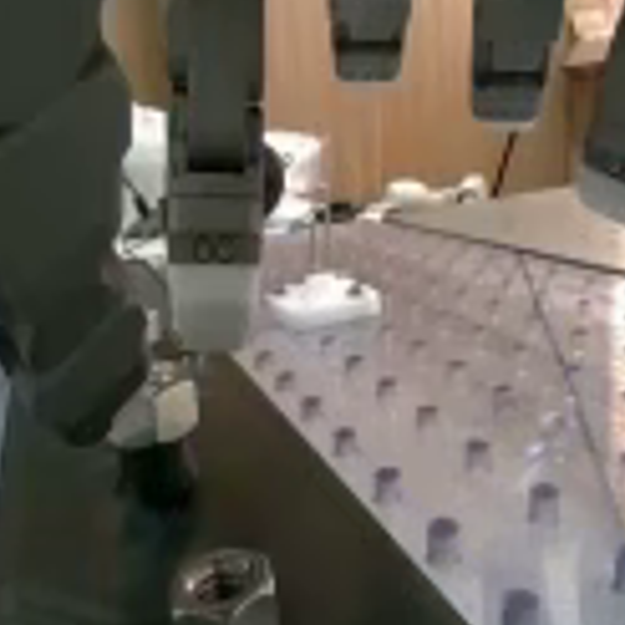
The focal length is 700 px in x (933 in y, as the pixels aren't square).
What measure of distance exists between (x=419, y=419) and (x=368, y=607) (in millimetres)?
83

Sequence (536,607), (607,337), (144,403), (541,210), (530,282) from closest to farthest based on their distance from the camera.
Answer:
(536,607), (144,403), (607,337), (530,282), (541,210)

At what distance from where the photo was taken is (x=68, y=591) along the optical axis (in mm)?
118

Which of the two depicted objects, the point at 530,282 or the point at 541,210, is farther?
the point at 541,210

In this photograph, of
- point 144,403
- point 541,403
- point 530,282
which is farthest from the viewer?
point 530,282

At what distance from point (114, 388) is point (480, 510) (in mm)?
79

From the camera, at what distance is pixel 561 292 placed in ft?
0.94

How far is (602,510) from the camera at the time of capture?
5.40 inches

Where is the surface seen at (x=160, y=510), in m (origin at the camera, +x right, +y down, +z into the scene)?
(-0.030, 0.030, 0.139)

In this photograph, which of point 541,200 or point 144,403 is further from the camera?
point 541,200

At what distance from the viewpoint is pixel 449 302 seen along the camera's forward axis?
291 mm

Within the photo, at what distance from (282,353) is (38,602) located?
0.14 m

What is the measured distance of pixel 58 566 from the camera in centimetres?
12.5

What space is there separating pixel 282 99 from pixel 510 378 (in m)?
2.52

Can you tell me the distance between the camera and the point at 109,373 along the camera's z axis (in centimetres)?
9.9

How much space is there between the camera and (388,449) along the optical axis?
17.2 cm

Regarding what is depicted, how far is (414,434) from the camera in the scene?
0.587ft

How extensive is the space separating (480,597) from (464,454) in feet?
0.16

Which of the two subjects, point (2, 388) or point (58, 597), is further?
point (2, 388)

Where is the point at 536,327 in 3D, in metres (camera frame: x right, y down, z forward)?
(0.080, 0.004, 0.248)

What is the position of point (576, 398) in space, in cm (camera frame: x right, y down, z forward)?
(7.2, 1.8, 18.8)

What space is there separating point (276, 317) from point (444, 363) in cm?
8.9

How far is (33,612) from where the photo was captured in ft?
0.37
